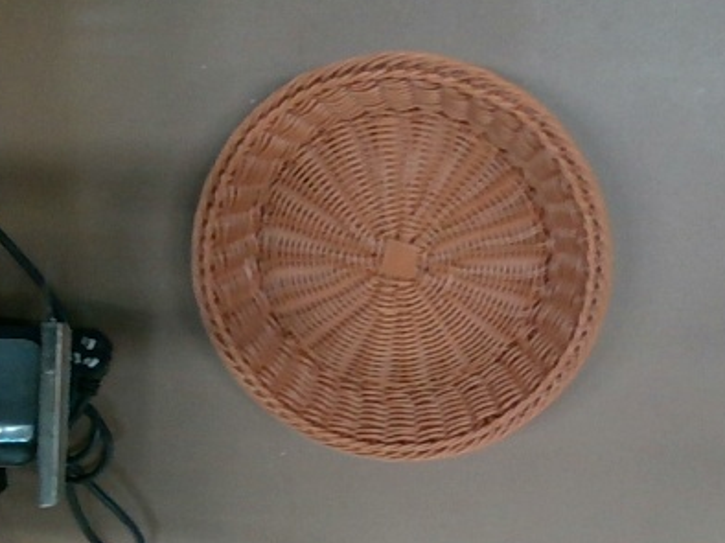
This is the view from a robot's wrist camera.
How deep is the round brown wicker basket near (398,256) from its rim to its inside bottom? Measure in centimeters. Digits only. 4.5
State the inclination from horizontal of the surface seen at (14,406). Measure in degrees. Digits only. 10
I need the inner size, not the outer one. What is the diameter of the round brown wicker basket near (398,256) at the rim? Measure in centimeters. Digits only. 27.3
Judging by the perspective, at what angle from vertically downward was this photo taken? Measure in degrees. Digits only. 16
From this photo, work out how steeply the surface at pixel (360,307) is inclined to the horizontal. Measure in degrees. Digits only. 1
